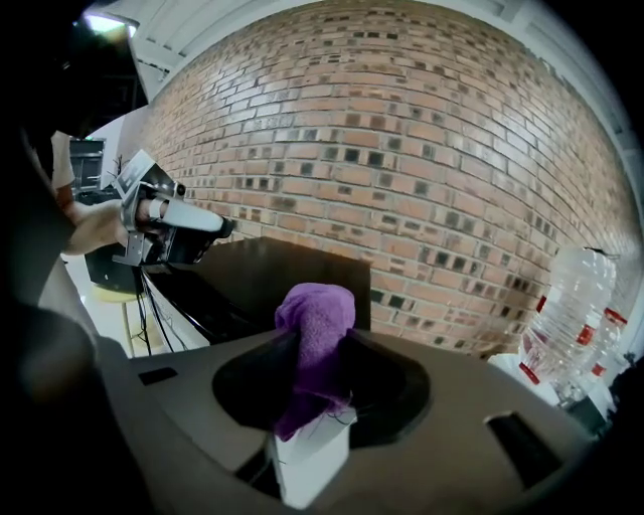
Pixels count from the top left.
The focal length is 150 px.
Point x=441, y=263 is how far from the camera in cm? -> about 40.2 centimetres
Between point x=246, y=253 and point x=341, y=205, which is at greater depth? -> point x=341, y=205
What's the camera depth reading for point x=445, y=267 in cm? -> about 40.0 centimetres
Which one is more in the foreground, point x=414, y=247 or point x=236, y=217? -> point x=414, y=247
